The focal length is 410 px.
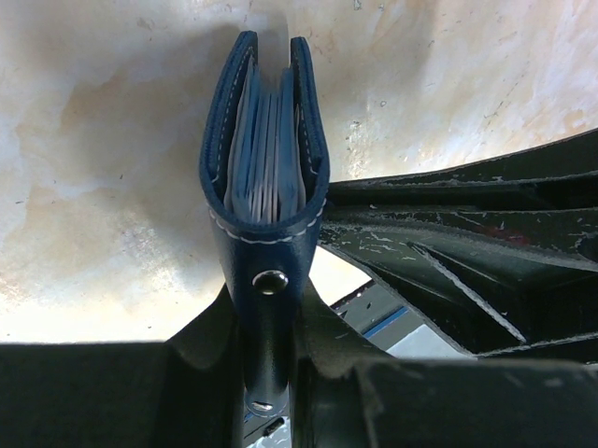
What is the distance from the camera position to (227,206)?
7.3cm

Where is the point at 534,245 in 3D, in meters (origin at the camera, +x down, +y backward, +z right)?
(0.005, -0.105, 0.059)

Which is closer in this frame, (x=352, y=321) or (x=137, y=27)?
(x=137, y=27)

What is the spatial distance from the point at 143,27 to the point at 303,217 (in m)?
0.068

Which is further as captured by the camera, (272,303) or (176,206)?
(176,206)

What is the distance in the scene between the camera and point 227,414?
0.204ft

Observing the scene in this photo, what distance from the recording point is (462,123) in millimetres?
214

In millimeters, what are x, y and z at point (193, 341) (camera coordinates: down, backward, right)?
(24, -81, -21)

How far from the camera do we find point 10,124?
9.2 centimetres

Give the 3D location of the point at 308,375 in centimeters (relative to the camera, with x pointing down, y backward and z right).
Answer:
(2.3, -6.3, 0.1)

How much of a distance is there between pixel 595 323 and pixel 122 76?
0.468 ft

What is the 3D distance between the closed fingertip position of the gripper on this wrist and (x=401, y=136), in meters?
0.092

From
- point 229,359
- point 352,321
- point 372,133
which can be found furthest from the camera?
point 352,321

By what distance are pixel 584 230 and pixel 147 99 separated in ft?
0.383

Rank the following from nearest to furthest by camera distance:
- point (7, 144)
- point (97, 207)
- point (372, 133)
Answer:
point (7, 144)
point (97, 207)
point (372, 133)

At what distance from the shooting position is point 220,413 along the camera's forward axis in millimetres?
54

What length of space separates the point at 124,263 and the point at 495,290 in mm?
124

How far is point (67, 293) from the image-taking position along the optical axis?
0.132 m

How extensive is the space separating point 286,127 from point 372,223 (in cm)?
4.8

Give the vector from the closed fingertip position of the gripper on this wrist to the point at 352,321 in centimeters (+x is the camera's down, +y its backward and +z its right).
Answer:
(5.0, -14.3, 4.8)

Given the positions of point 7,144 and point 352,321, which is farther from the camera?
point 352,321

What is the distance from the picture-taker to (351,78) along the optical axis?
14.9 cm

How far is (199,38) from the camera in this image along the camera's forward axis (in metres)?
0.107

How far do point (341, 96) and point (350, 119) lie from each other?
1.3 centimetres

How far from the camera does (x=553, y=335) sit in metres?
0.124

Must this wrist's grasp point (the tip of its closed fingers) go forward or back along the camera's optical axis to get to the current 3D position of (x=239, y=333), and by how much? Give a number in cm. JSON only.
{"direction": "back", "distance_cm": 5.9}

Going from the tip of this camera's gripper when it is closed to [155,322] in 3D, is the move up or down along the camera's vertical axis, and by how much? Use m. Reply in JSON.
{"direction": "down", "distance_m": 0.023}
